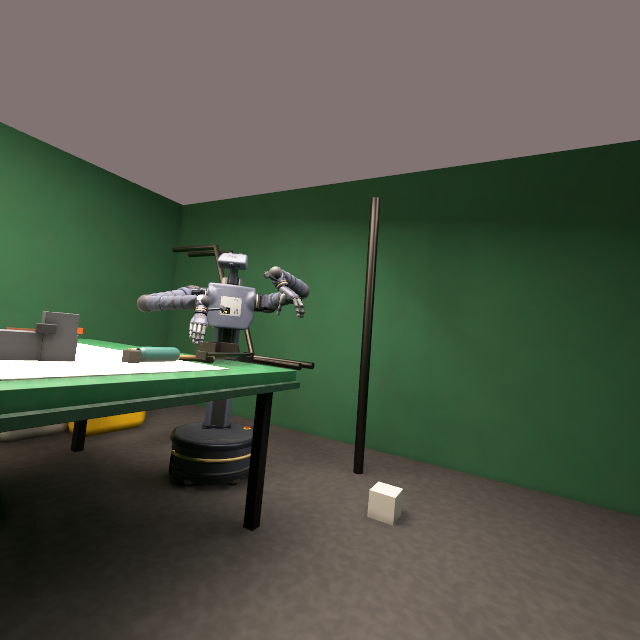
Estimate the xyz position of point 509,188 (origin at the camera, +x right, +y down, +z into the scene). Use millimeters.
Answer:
(1434, -995, 2685)

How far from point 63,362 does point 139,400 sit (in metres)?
0.40

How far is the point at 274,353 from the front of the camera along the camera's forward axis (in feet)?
11.78

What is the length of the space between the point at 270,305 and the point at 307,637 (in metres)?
1.54

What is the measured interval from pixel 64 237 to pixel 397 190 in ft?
10.19

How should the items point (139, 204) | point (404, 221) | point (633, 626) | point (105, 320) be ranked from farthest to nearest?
point (139, 204)
point (105, 320)
point (404, 221)
point (633, 626)

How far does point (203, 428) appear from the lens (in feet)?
7.38

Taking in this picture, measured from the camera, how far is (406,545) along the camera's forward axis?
1.62 metres

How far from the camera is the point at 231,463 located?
2017 millimetres

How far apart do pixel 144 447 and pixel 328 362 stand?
5.305 feet

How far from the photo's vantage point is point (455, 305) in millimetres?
2797

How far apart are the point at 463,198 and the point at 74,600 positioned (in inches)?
125.32

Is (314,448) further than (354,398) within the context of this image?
No

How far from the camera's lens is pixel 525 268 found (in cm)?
258.7

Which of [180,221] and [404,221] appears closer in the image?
[404,221]

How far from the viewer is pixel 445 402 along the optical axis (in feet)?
9.08

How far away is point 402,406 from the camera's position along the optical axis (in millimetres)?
2925

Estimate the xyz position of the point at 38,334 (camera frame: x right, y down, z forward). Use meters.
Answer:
(-0.897, 0.046, 1.131)

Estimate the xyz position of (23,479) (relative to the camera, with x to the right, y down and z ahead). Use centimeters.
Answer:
(-158.9, 85.5, 190.1)

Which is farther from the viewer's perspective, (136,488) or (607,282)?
(607,282)

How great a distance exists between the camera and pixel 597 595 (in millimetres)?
1397

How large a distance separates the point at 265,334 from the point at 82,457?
6.046ft

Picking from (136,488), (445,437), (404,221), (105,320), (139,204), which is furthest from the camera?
(139,204)
